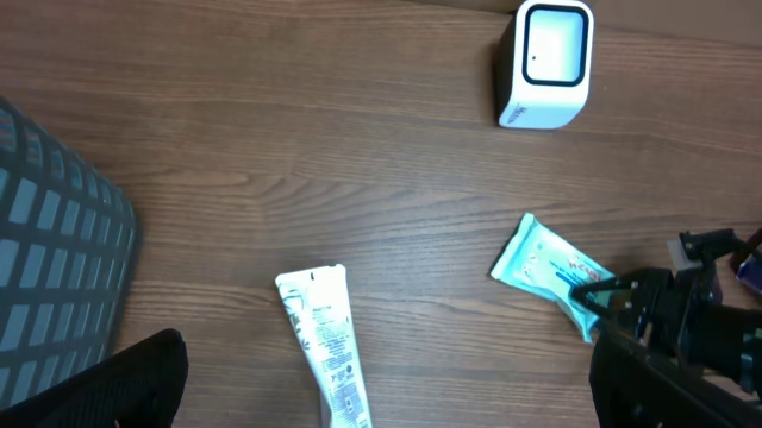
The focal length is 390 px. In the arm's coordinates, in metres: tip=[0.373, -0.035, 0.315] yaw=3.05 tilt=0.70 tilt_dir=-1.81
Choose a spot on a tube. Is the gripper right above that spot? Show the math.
Tube: at (313, 287)
Where the gripper would land: (344, 318)
Error right in the image ≈ -0.031 m
Error up in the image ≈ 0.030 m
Image right, in the arm's axes = (cos(yaw), sin(yaw)) = (cos(3.05), sin(3.05)) = (-0.996, 0.091)
Image up, in the arm's axes = (-sin(yaw), cos(yaw)) = (-0.091, -0.996)
Move = error right * image right + error up * image up = -0.031 * (-0.996, 0.091) + 0.030 * (-0.091, -0.996) = (0.028, -0.033) m
Target = tip + move = (0.373, -0.035) + (0.028, -0.033) = (0.401, -0.068) m
Length of the move = sqrt(0.028^2 + (-0.033)^2) = 0.043 m
Lined up (within 0.02 m)? 0.043 >= 0.02, so no
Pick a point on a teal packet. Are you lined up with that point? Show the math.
Teal packet: at (543, 266)
Where the gripper would land: (344, 318)
Error right in the image ≈ 0.217 m
Error up in the image ≈ 0.055 m
Image right, in the arm's axes = (cos(yaw), sin(yaw)) = (cos(3.05), sin(3.05)) = (-0.996, 0.091)
Image up, in the arm's axes = (-sin(yaw), cos(yaw)) = (-0.091, -0.996)
Move = error right * image right + error up * image up = 0.217 * (-0.996, 0.091) + 0.055 * (-0.091, -0.996) = (-0.221, -0.035) m
Target = tip + move = (0.373, -0.035) + (-0.221, -0.035) = (0.152, -0.070) m
Length of the move = sqrt((-0.221)^2 + (-0.035)^2) = 0.224 m
Lined up (within 0.02 m)? 0.224 >= 0.02, so no
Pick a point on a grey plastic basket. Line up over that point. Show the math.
Grey plastic basket: at (69, 231)
Where the gripper would land: (344, 318)
Error right in the image ≈ -0.196 m
Error up in the image ≈ 0.061 m
Image right, in the arm's axes = (cos(yaw), sin(yaw)) = (cos(3.05), sin(3.05)) = (-0.996, 0.091)
Image up, in the arm's axes = (-sin(yaw), cos(yaw)) = (-0.091, -0.996)
Move = error right * image right + error up * image up = -0.196 * (-0.996, 0.091) + 0.061 * (-0.091, -0.996) = (0.190, -0.079) m
Target = tip + move = (0.373, -0.035) + (0.190, -0.079) = (0.563, -0.114) m
Length of the move = sqrt(0.190^2 + (-0.079)^2) = 0.206 m
Lined up to begin with (within 0.02 m)? 0.206 >= 0.02, so no
